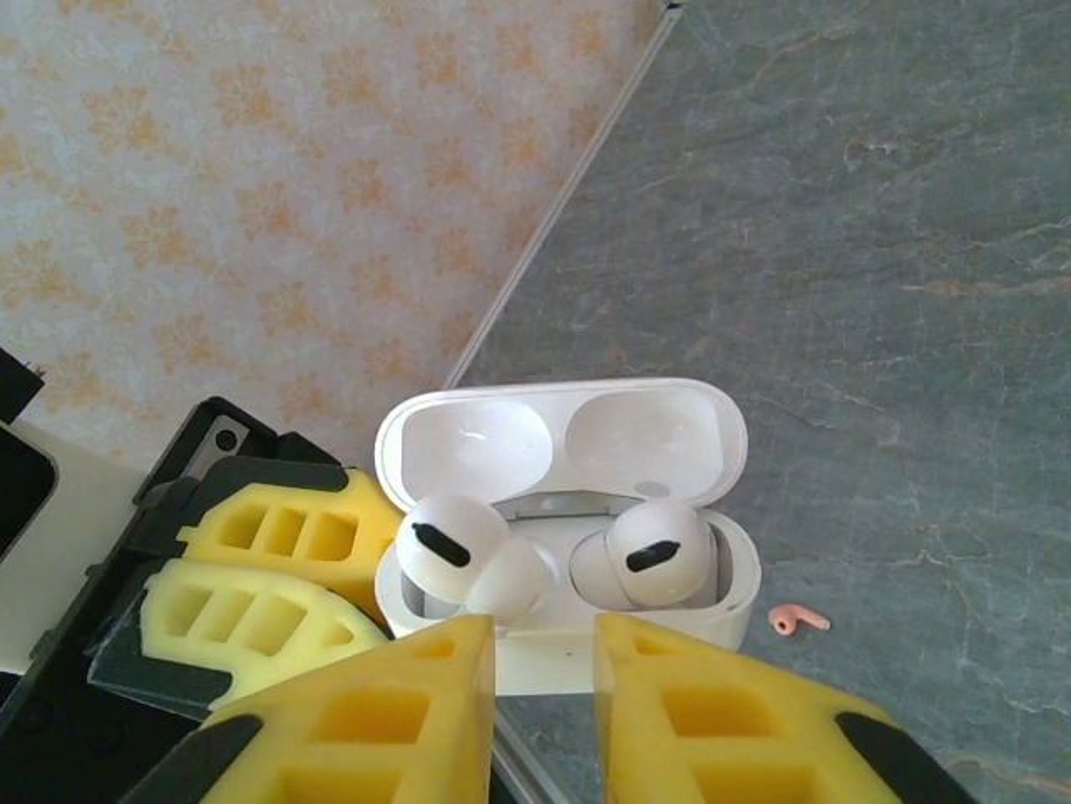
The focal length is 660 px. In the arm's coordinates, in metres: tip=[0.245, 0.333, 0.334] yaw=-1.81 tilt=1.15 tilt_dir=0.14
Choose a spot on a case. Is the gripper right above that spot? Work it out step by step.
Case: at (544, 659)
Spot straight below the gripper: (576, 651)
Offset right in the image: about -0.008 m
Offset up in the image: about 0.000 m
Image right, in the arm's axes = (cos(yaw), sin(yaw)) = (cos(-1.81), sin(-1.81)) = (-0.237, -0.972)
Image up, in the arm's axes = (-sin(yaw), cos(yaw)) = (0.972, -0.237)
Move = offset right * image right + offset up * image up = -0.008 * (-0.237, -0.972) + 0.000 * (0.972, -0.237) = (0.002, 0.008) m
Target = tip + move = (0.245, 0.333) + (0.002, 0.008) = (0.247, 0.341) m
Length of the move = sqrt(0.002^2 + 0.008^2) = 0.008 m
Lined up (within 0.02 m)? 0.008 < 0.02, so yes
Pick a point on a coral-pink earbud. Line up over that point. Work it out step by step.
Coral-pink earbud: at (802, 618)
Spot straight below the gripper: (576, 651)
Offset right in the image: about -0.068 m (measured parallel to the ground, though from here the point appears right of the landing spot)
Offset up in the image: about 0.071 m
Image right, in the arm's axes = (cos(yaw), sin(yaw)) = (cos(-1.81), sin(-1.81)) = (-0.237, -0.972)
Image up, in the arm's axes = (-sin(yaw), cos(yaw)) = (0.972, -0.237)
Move = offset right * image right + offset up * image up = -0.068 * (-0.237, -0.972) + 0.071 * (0.972, -0.237) = (0.085, 0.049) m
Target = tip + move = (0.245, 0.333) + (0.085, 0.049) = (0.330, 0.382) m
Length of the move = sqrt(0.085^2 + 0.049^2) = 0.098 m
Lined up before moving (within 0.02 m)? 0.098 >= 0.02, so no
